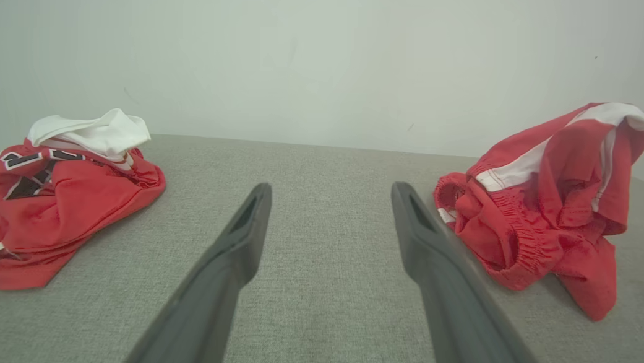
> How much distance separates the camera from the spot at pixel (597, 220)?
About 0.251 m.
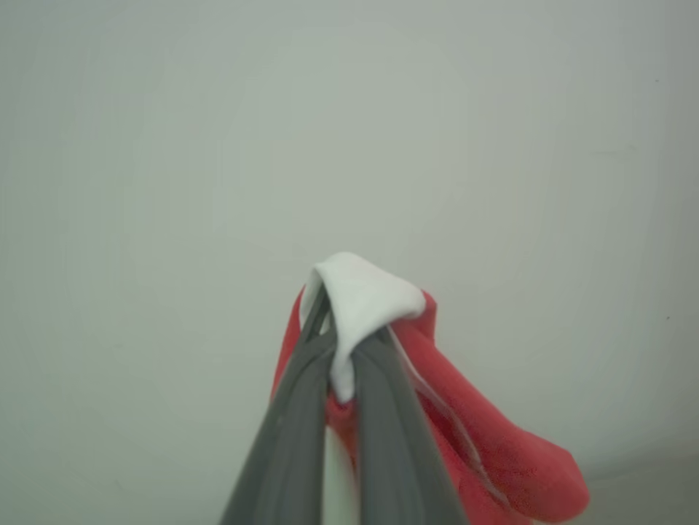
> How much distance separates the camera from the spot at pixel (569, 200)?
About 0.589 m.
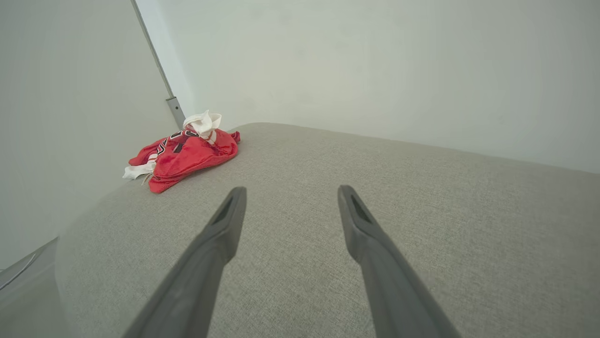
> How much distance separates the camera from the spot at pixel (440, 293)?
About 0.168 m.
